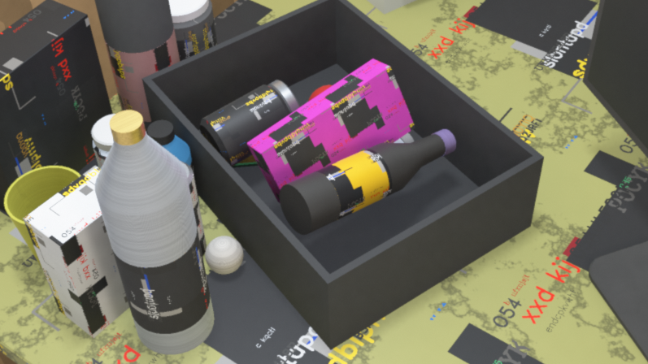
Q: Estimate the camera's range to the ball near (x=223, y=254).
(A) 110.3cm
(B) 753.5cm
(C) 397.1cm
(D) 209.3cm
A: A
Q: I want to know how far the box near (x=78, y=255) is from the camera.
(A) 51.5cm
(B) 98.7cm
A: B
Q: Distance of the jar near (x=247, y=119) from the lens?
(A) 64.1cm
(B) 35.3cm
(C) 211.7cm
(D) 116.5cm
A: D
Q: What distance is the spot at pixel (x=77, y=57) from the camera at?
(A) 24.5cm
(B) 255.4cm
(C) 53.5cm
(D) 116.8cm
A: D
Q: For the log: distance between the jar near (x=247, y=119) and the spot at pixel (x=344, y=42)?
(A) 24.5cm
(B) 13.8cm
A: A
Q: Which of these two is further from the camera: the spot at pixel (x=344, y=42), the spot at pixel (x=296, y=185)?
(A) the spot at pixel (x=344, y=42)
(B) the spot at pixel (x=296, y=185)
A: A
Q: Let me know the depth of the spot at pixel (x=468, y=220).
(A) 70.4cm
(B) 106.7cm
A: B
